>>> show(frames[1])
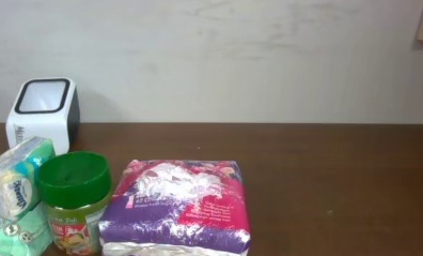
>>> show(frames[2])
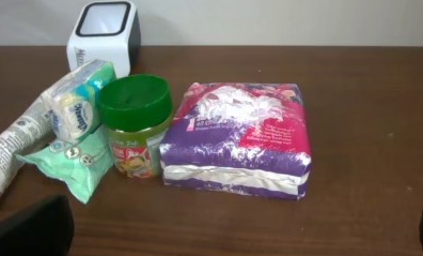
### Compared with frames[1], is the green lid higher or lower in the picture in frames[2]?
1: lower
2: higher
2

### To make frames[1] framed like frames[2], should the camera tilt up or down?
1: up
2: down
2

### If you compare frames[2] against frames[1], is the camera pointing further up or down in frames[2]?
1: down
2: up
1

